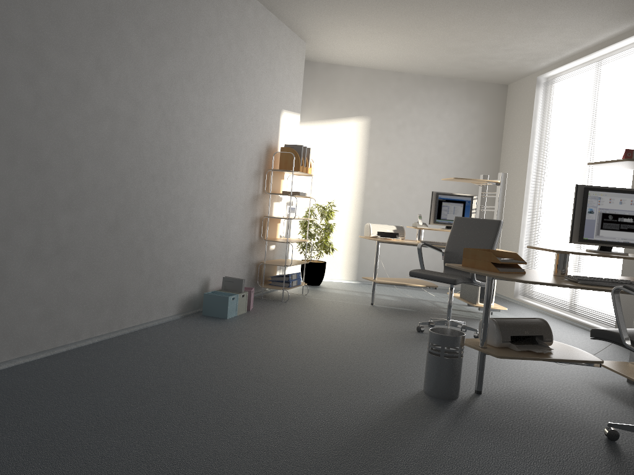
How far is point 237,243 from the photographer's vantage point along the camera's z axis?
550cm

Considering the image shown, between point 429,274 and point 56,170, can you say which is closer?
point 56,170

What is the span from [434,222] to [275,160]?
1.91 m

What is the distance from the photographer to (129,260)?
396 centimetres

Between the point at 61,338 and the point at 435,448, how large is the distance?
2.35 meters

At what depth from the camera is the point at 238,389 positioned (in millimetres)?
2995

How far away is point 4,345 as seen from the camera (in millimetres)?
3024

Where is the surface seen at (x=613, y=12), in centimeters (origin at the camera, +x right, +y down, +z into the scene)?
(266, -202, 492)

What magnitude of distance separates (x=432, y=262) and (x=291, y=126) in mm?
2931

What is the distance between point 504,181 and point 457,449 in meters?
4.10

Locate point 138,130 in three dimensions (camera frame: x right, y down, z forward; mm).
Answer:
(-1270, -760, 3905)

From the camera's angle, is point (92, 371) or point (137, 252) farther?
point (137, 252)

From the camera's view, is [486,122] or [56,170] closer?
[56,170]

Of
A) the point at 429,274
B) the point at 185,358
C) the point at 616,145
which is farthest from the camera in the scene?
the point at 616,145

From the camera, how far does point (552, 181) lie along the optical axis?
6.85 meters

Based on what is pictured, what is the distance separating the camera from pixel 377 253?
5.99m

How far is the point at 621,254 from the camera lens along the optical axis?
3.42 meters

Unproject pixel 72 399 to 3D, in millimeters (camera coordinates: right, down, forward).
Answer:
(-1179, 785, 2651)

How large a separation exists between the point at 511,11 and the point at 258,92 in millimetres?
2532

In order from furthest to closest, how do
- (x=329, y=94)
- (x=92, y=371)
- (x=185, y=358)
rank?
(x=329, y=94) > (x=185, y=358) > (x=92, y=371)

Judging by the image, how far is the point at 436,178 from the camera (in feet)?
25.6

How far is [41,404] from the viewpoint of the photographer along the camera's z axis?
8.40 ft

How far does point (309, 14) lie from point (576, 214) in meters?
3.52
